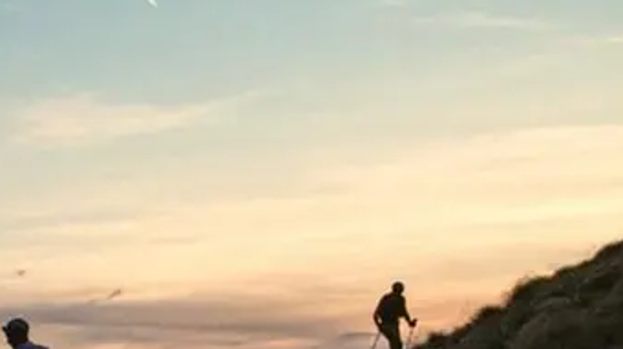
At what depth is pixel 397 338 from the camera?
146 ft

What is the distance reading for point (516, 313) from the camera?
4291cm

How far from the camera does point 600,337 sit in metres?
36.6

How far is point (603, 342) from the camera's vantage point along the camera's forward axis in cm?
3628

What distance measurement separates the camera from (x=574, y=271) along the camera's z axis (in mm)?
46930

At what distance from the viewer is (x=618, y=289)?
39392mm

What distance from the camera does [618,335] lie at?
119 ft
